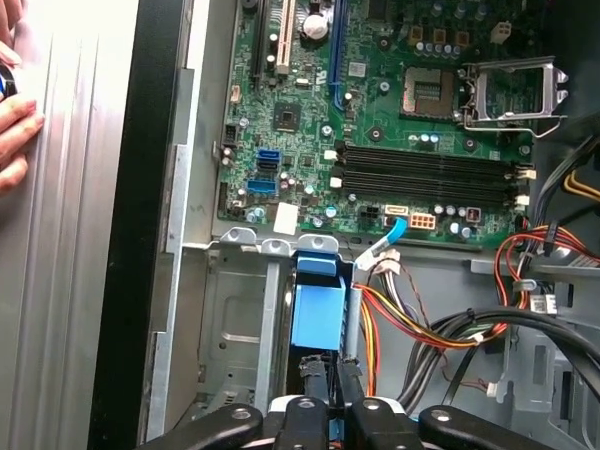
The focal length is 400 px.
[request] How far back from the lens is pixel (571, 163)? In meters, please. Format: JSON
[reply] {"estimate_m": 0.300}
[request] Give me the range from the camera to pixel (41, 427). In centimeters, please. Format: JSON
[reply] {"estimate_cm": 32.2}
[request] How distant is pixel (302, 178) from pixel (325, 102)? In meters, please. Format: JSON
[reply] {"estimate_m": 0.065}
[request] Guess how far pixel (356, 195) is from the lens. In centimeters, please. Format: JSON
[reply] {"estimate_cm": 31.4}
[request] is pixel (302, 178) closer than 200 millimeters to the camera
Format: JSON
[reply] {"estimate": false}
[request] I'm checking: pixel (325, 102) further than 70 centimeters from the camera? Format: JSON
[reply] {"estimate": false}
